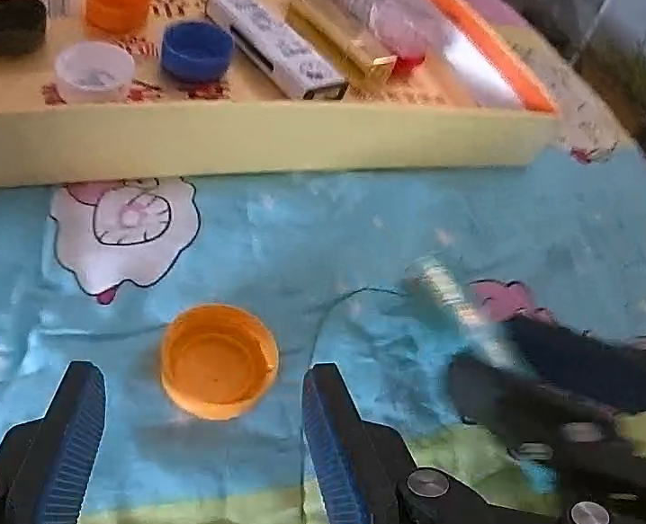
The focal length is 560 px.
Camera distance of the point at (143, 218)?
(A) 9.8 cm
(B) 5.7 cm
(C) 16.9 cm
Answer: C
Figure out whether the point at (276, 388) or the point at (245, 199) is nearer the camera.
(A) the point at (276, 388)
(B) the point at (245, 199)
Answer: A
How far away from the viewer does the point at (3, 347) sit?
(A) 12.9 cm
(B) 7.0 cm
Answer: A
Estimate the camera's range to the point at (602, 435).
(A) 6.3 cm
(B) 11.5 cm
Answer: B
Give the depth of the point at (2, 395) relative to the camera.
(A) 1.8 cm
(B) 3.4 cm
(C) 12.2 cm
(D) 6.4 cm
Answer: C
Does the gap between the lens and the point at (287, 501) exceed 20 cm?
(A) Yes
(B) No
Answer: B
